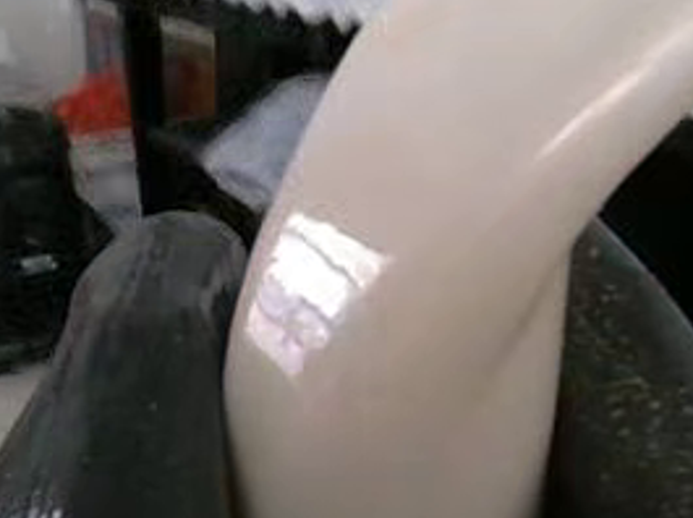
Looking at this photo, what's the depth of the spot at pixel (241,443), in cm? 6.4 centimetres from the camera.
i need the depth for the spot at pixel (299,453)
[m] Looks like 0.062 metres.
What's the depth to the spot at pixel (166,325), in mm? Roughly 70 millimetres from the viewpoint.
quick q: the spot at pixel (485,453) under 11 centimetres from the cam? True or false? True
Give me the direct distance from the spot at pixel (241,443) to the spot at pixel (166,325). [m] ~0.010 metres
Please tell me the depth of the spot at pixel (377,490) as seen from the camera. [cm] 6.1 centimetres or so.
